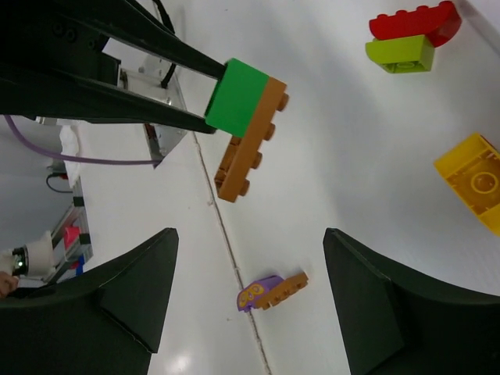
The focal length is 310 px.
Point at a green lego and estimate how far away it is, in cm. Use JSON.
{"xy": [401, 55], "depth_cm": 24.2}
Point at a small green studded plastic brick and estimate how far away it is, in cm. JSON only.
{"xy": [237, 94], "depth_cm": 13.9}
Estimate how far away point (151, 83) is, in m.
0.51
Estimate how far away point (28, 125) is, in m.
1.04
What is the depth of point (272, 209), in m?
0.38
